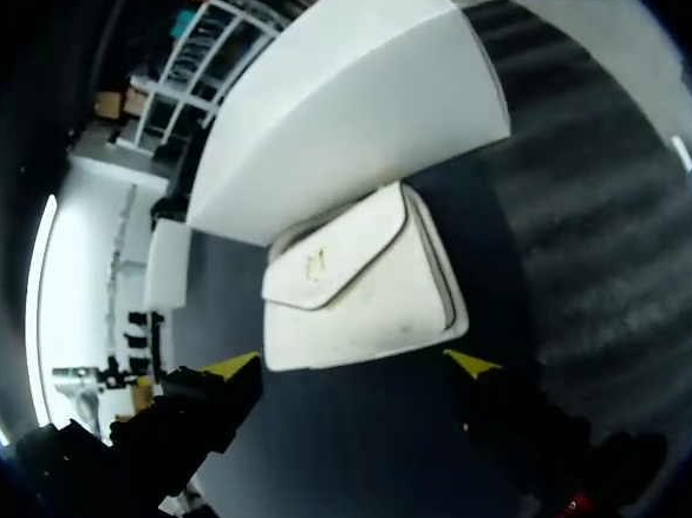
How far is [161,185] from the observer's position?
2833mm

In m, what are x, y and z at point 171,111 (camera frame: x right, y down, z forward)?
(-2.526, -2.146, 2.515)

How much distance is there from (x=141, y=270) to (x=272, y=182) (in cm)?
247.2

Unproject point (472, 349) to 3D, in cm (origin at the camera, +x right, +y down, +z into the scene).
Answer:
(10.4, 7.4, 17.8)

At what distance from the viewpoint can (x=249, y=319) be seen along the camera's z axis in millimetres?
411

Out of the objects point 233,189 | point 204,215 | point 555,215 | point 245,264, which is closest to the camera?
point 555,215

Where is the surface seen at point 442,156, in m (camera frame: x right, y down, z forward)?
(0.096, -0.103, 0.224)

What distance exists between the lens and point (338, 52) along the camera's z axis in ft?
0.44

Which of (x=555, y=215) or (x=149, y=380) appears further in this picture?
(x=149, y=380)

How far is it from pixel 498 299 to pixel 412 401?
121mm

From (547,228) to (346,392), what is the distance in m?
0.26

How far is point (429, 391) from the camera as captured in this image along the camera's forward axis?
0.19 m

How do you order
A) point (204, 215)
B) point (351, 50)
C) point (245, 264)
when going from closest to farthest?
point (351, 50) < point (204, 215) < point (245, 264)

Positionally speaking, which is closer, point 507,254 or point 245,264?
point 507,254

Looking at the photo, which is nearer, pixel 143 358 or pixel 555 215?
pixel 555 215

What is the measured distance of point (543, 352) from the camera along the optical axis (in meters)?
0.14

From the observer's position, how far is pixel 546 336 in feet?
0.46

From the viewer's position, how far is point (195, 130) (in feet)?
5.88

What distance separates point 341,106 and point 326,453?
0.37 m

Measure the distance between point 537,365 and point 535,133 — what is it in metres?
0.20

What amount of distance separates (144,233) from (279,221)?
3456 mm

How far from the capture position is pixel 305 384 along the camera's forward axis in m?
0.29

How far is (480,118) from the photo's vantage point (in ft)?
0.56
